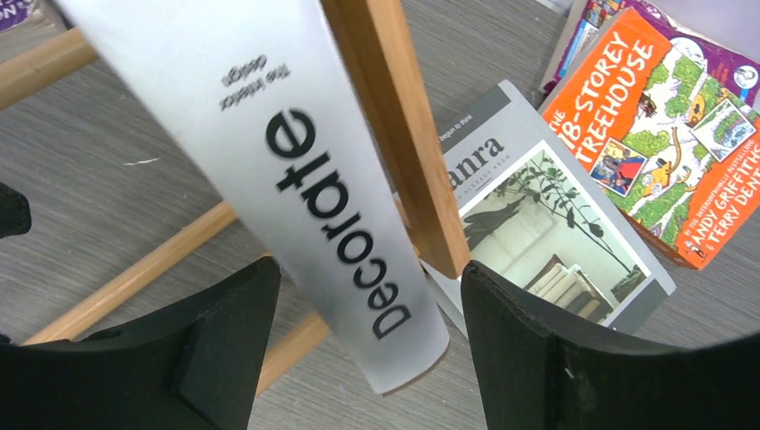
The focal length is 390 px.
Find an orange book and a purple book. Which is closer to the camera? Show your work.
Orange book: pixel (652, 124), depth ≈ 32.6 cm
Purple book: pixel (729, 66), depth ≈ 38.1 cm
Compare the depths: 32.6 < 38.1
Closer to the camera: orange book
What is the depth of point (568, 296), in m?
0.295
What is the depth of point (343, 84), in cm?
9.3
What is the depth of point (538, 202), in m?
0.303
